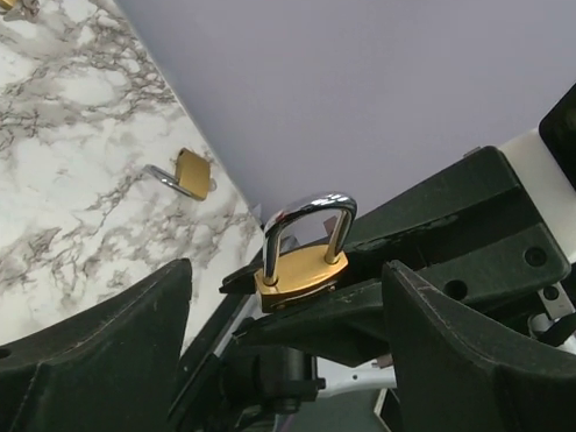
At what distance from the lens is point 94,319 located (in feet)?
0.313

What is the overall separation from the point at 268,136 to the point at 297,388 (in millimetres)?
402

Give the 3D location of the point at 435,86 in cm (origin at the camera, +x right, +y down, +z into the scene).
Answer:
(20.2, -17.7, 61.3)

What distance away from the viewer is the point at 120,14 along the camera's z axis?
672 millimetres

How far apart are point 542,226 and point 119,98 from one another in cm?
57.6

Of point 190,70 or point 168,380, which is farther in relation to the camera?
point 190,70

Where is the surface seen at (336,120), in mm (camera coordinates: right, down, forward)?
(75, -145, 688)

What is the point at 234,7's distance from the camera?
0.658 meters

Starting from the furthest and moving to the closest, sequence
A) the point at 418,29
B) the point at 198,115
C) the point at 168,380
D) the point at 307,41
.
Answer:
the point at 198,115 > the point at 307,41 > the point at 418,29 > the point at 168,380

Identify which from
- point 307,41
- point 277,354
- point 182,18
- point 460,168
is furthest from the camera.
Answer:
point 182,18

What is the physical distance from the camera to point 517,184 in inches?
7.13

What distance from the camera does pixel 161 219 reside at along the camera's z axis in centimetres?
61.2

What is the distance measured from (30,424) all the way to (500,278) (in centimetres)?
15.7

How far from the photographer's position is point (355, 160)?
2.332 feet

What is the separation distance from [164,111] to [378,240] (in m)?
0.574

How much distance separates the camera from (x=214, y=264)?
0.663 meters

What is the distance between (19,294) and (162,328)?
15.48 inches

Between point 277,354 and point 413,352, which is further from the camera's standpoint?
point 277,354

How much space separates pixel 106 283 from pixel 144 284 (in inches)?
17.06

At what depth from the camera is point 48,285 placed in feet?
1.524

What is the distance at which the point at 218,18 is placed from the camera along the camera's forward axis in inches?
26.57

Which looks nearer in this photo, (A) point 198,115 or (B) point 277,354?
(B) point 277,354

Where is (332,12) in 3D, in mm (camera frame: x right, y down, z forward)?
(61, -277, 613)
